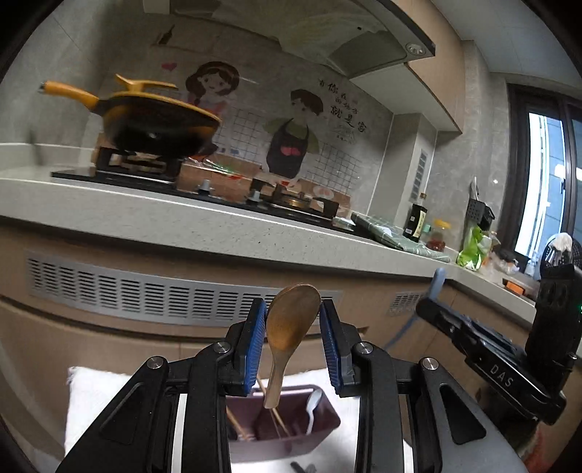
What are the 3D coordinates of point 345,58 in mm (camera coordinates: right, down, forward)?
(222, -781, 669)

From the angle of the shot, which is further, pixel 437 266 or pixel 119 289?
pixel 437 266

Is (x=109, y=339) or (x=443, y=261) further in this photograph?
(x=443, y=261)

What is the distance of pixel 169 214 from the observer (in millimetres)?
227

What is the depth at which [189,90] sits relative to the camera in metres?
0.60

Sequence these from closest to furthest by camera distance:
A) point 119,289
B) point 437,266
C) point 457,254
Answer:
1. point 119,289
2. point 437,266
3. point 457,254

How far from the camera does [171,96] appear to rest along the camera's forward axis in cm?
58.2

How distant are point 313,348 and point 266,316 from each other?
38.8 cm

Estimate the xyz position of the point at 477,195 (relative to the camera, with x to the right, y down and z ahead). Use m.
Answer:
(0.897, -0.245, 0.781)

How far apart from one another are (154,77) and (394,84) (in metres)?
0.98

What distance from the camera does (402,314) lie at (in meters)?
0.60

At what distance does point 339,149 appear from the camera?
956mm

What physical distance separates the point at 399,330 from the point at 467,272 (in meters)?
0.33

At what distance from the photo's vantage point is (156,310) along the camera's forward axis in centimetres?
27.6

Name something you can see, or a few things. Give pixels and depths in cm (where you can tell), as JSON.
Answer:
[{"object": "maroon holder", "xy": [320, 418], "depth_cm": 27.3}, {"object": "wooden spoon", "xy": [288, 329]}]

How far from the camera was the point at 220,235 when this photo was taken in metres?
0.27

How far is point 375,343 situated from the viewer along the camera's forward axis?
579mm

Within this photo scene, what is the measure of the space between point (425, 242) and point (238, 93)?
1083mm
